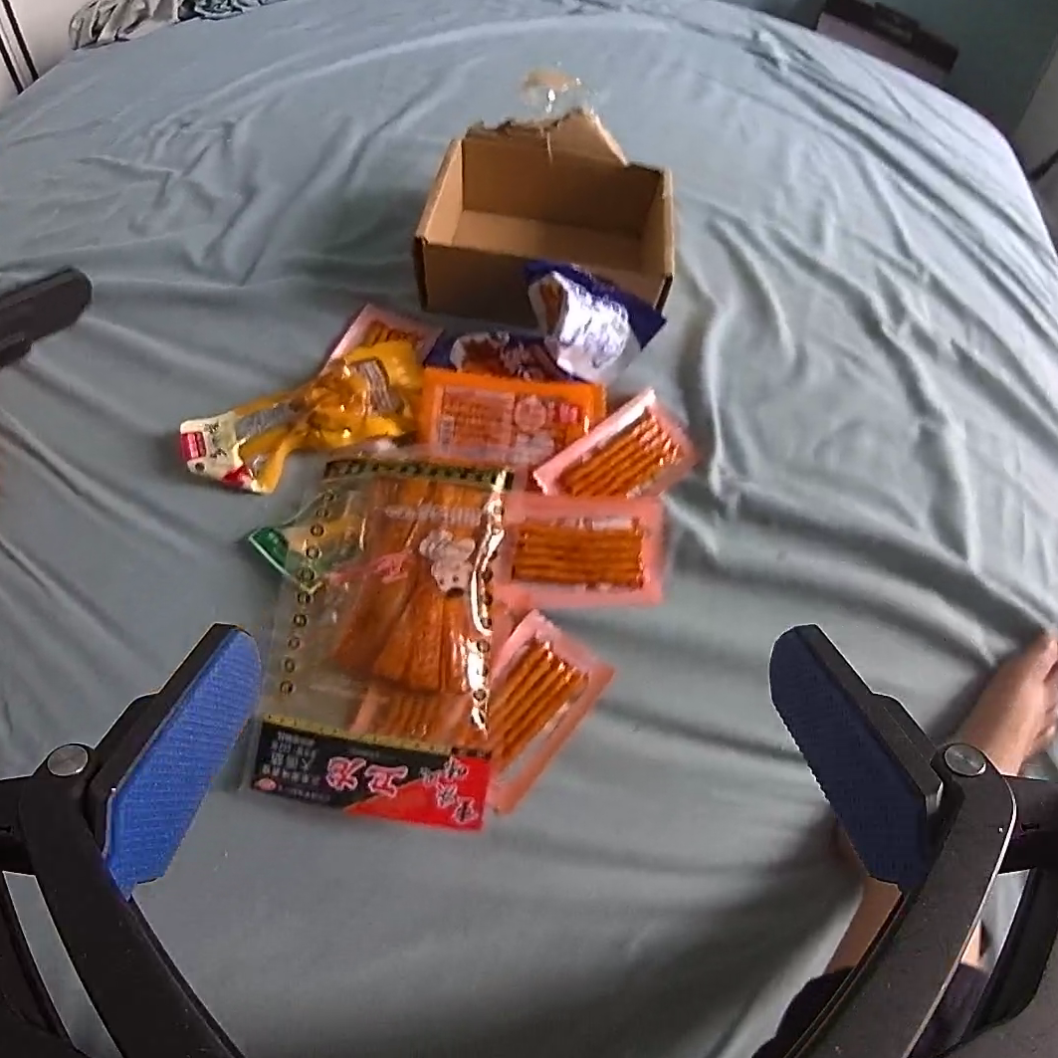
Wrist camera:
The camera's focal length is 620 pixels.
> Is the orange packet at (479, 419) narrow enough relative to a 3 centimeters gripper opening? Answer yes or no.
No.
> What camera-frame translation would place the cardboard box at (518, 194) exactly where the orange packet at (479, 419) is (left/right, up/down, forward/back)?
Left 2.5 centimeters / down 19.8 centimeters / back 8.7 centimeters.
> In image coordinates, must the yellow packet at (363, 396) move up or down to reach the cardboard box at (518, 194)?
Up.
